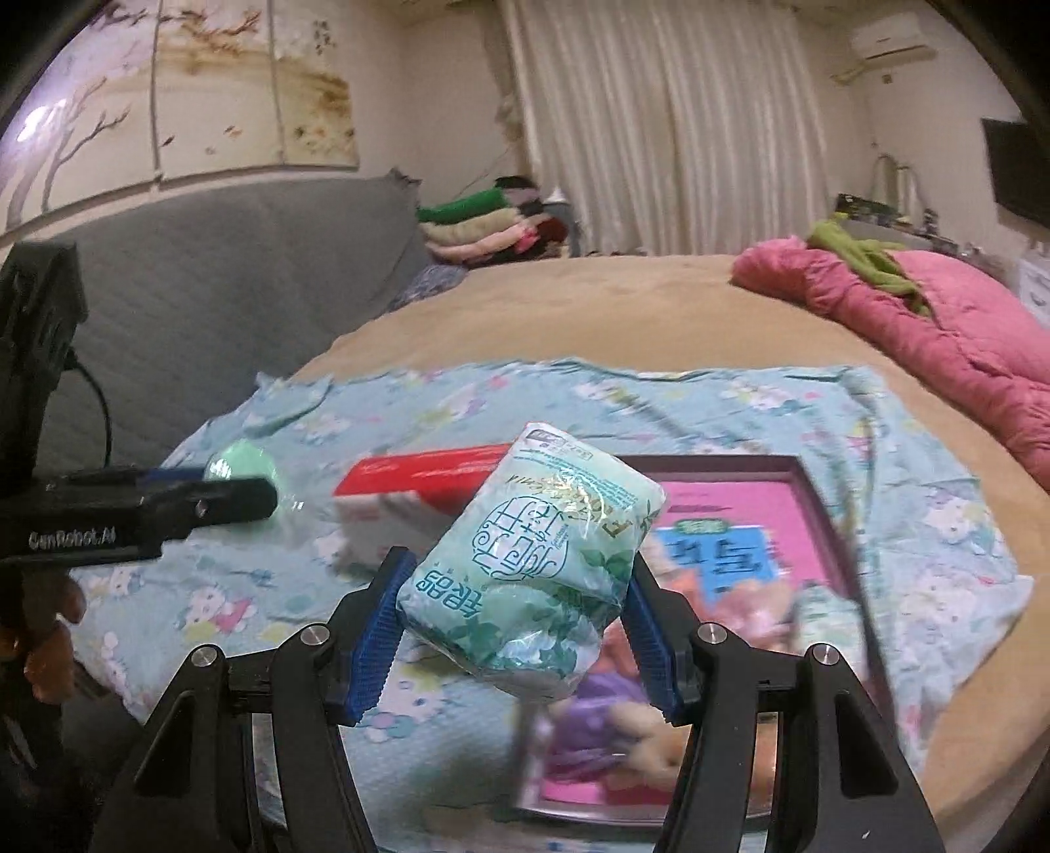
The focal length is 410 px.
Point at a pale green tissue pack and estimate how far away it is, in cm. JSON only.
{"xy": [532, 565], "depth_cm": 9.3}
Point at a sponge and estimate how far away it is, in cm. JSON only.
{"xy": [240, 463], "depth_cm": 14.7}
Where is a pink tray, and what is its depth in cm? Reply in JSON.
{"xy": [755, 499], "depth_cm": 32.7}
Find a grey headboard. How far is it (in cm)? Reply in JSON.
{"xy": [217, 270], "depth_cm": 68.8}
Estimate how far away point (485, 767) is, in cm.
18.6
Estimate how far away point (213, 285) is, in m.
0.681
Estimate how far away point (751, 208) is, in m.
2.137
